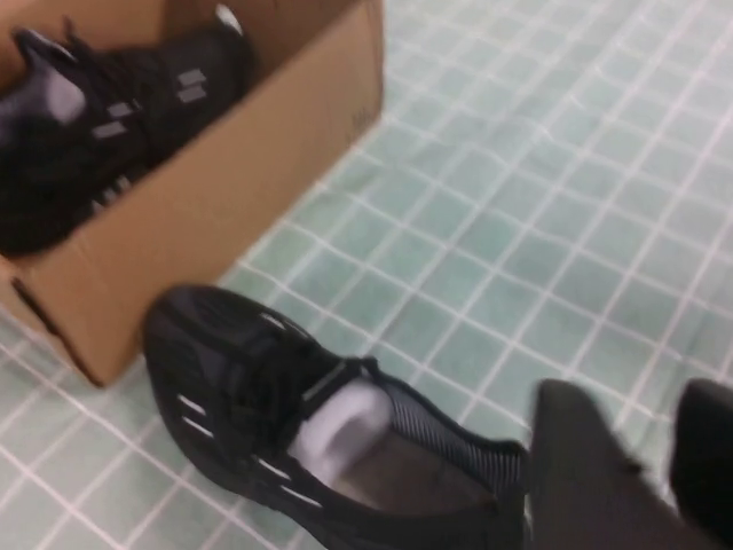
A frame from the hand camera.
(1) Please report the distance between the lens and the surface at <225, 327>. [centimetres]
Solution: Somewhere near 40 cm.
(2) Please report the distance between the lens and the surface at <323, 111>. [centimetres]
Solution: Somewhere near 50 cm.
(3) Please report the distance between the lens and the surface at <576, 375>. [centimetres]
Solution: Somewhere near 43 cm.
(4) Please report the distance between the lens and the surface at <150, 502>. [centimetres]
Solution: Somewhere near 40 cm.
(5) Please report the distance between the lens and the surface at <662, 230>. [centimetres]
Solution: Somewhere near 50 cm.
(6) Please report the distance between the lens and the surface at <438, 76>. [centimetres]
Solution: Somewhere near 62 cm.
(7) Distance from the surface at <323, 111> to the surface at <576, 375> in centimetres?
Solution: Best guess: 25 cm.
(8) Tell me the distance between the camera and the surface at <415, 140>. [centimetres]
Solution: The surface at <415, 140> sits about 57 cm away.
